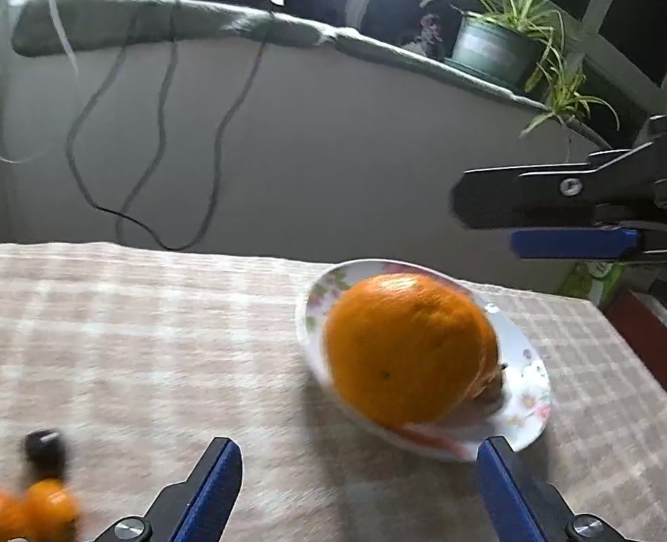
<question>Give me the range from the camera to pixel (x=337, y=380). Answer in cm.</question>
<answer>19</answer>
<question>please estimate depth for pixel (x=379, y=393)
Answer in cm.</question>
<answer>18</answer>
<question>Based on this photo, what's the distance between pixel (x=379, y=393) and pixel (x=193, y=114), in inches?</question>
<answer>18</answer>
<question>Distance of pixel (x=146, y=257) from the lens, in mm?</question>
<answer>306</answer>
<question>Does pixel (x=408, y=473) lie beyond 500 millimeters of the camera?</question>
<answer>nope</answer>
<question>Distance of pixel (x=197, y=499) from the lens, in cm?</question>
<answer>8</answer>
